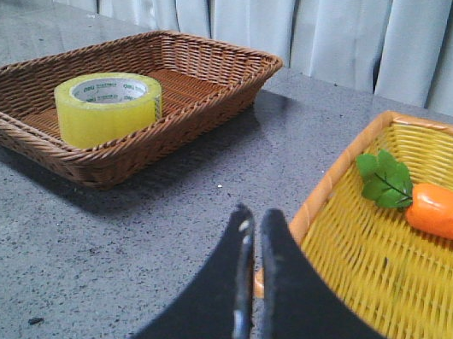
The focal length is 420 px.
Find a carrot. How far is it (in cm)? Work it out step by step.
Pixel: (439, 212)
Edges: (428, 232), (450, 191)
Size in pixels = sqrt((450 - 428)**2 + (232 - 191)**2) = 47 px
Real size ~ 3.9 cm
Depth = focal length * real size / size in pixels = 420 * 3.9 / 47 = 34.9 cm
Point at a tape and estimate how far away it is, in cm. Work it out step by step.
Pixel: (102, 107)
Edges: (58, 115), (160, 101)
Size in pixels = sqrt((160 - 58)**2 + (115 - 101)**2) = 103 px
Real size ~ 10.1 cm
Depth = focal length * real size / size in pixels = 420 * 10.1 / 103 = 41.2 cm
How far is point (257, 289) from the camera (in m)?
0.10
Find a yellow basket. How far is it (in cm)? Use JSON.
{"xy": [416, 284], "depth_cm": 31.0}
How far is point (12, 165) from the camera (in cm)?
42.7
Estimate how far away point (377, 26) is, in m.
0.61
